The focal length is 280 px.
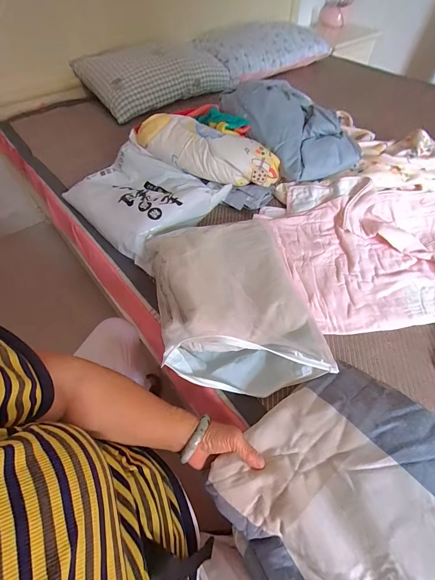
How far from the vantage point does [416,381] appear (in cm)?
51.8

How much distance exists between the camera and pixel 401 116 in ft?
5.214

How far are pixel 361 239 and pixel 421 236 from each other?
0.516 feet

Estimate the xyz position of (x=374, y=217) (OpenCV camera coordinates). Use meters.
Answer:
(0.399, -0.184, 0.718)

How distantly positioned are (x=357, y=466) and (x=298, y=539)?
0.118 meters

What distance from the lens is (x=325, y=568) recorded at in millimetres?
331

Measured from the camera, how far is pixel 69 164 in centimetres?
104.0

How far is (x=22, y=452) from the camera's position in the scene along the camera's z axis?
0.607 ft

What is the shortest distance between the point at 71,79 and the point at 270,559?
5.030 ft

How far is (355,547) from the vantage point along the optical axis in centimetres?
33.3

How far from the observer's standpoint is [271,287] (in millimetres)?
532

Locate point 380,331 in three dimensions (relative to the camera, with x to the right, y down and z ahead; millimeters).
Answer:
(327, 83, 569)

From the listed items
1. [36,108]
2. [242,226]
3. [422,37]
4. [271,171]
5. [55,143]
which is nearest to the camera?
[242,226]

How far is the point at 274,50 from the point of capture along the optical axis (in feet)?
3.832

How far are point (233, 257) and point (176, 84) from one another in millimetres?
899

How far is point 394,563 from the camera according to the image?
1.029 feet

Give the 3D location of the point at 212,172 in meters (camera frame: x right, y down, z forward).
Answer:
(-0.014, -0.317, 0.763)

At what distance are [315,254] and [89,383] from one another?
0.559 meters

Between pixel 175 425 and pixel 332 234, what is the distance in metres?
0.574

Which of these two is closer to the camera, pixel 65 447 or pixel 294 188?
pixel 65 447

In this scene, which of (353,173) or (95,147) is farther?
(95,147)

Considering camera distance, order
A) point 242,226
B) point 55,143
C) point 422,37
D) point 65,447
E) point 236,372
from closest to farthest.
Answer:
point 65,447 → point 236,372 → point 242,226 → point 55,143 → point 422,37

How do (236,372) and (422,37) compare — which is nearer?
(236,372)
